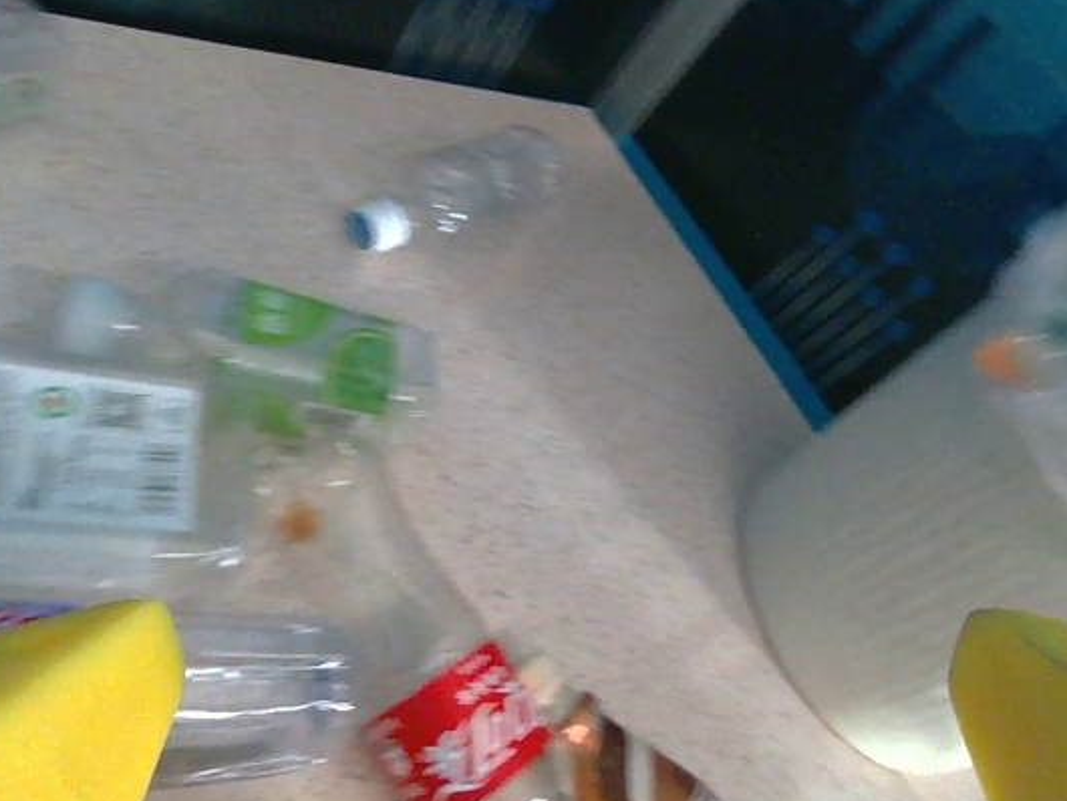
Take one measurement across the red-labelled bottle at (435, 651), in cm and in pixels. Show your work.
True span ≈ 5.4 cm
Edge pixels: (357, 691), (485, 627)
Span in pixels = √((485 − 357)² + (691 − 627)²) = 143 px
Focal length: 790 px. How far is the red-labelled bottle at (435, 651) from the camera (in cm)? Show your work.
Depth = focal length × true span ÷ span in pixels = 790 × 5.4 ÷ 143 = 29.8 cm
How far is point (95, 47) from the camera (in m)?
0.46
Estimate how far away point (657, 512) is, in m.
0.51
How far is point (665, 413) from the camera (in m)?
0.58
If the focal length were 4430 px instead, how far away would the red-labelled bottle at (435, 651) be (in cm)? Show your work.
Depth = focal length × true span ÷ span in pixels = 4430 × 5.4 ÷ 143 = 167.3 cm
